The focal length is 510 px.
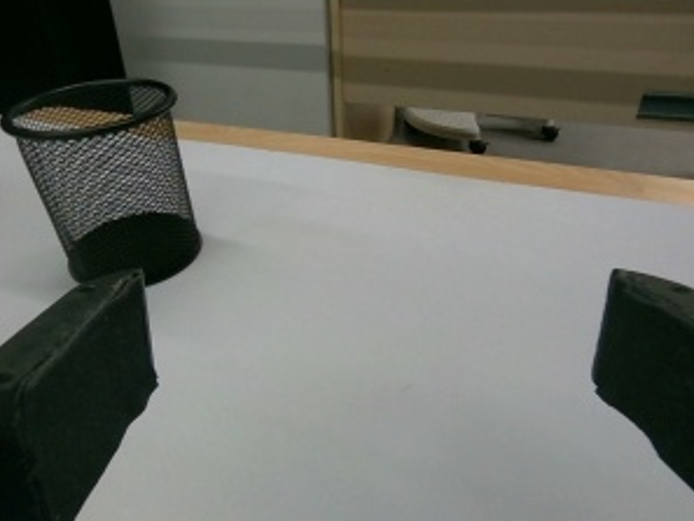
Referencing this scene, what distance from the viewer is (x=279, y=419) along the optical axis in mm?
215

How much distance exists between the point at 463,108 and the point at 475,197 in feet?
3.77

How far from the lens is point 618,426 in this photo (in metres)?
0.21

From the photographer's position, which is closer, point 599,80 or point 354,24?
point 599,80

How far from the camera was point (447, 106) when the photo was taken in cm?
144.8

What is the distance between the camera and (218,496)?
186mm

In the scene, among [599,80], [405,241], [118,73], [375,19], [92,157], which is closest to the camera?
[92,157]

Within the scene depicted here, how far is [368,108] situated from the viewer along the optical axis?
1.77 m

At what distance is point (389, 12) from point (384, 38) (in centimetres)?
6.8

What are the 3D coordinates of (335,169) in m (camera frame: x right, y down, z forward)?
(-0.010, -0.076, 0.424)

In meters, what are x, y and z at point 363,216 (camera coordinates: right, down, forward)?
(0.011, -0.031, 0.357)

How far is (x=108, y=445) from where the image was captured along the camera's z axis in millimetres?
77

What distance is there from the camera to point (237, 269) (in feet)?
1.00

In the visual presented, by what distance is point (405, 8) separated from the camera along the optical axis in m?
1.32

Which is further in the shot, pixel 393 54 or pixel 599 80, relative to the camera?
pixel 393 54

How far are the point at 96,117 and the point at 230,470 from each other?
22.0 centimetres

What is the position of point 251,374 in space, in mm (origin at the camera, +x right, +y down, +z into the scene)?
(-45, 53, 236)

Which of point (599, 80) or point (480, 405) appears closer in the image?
point (480, 405)

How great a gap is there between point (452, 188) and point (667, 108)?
1145mm

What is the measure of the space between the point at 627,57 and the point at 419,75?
0.51 meters

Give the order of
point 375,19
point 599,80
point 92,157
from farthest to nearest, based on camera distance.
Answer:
1. point 375,19
2. point 599,80
3. point 92,157

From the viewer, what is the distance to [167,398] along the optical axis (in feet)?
0.74

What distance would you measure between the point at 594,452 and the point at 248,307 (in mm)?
175
